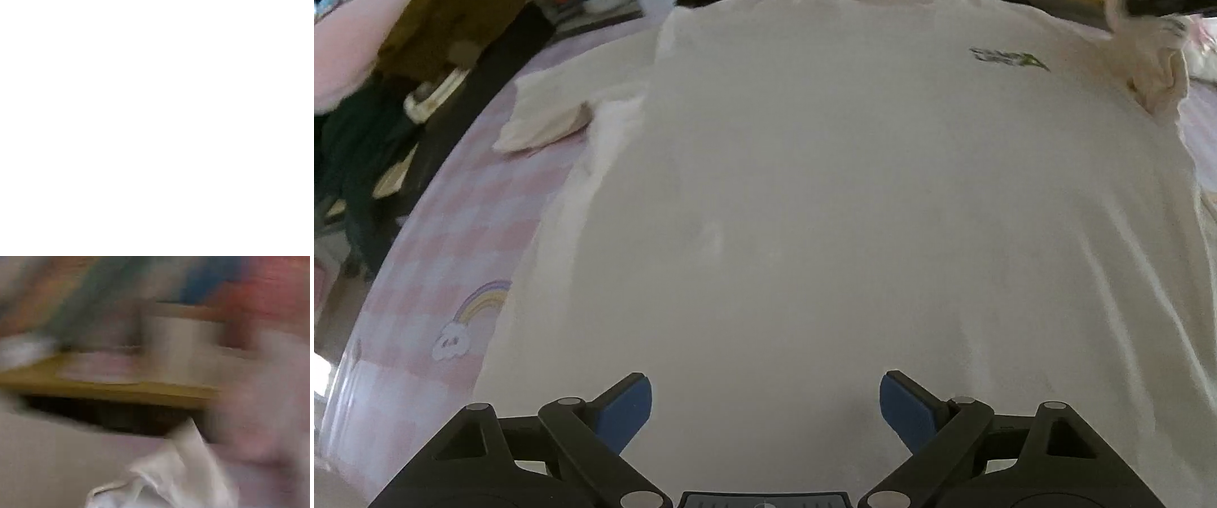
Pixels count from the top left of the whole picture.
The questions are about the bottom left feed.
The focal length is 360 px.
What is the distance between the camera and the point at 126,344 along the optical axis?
0.416 metres

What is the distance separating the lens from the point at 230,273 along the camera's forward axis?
14.58 inches

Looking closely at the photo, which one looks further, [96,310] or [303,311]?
[96,310]

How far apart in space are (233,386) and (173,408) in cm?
7.8

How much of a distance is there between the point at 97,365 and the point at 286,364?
0.649 ft

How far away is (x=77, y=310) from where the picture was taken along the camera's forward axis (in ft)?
1.302

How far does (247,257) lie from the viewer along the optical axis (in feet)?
1.176

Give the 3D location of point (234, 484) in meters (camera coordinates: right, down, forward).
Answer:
(0.076, 0.090, 0.320)

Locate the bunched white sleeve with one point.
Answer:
(171, 486)

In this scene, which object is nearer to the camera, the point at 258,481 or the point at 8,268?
the point at 258,481

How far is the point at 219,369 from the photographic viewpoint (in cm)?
37.7

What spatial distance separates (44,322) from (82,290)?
59mm

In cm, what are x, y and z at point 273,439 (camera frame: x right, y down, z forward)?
(11.0, 4.9, 31.9)

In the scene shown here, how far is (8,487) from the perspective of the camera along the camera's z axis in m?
0.273

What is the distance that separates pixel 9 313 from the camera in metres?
0.399

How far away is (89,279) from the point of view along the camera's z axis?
0.382m

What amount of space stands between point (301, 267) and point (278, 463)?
0.207 m

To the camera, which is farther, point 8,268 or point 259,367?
point 8,268
